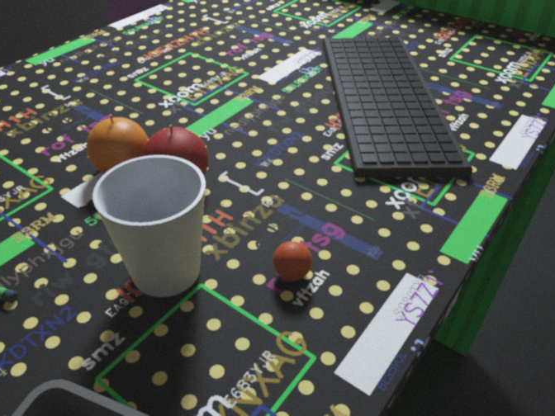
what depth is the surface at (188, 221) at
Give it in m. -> 0.381
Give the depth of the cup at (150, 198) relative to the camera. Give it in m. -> 0.444
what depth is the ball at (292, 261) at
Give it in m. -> 0.429
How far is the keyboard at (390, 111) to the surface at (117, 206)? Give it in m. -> 0.376
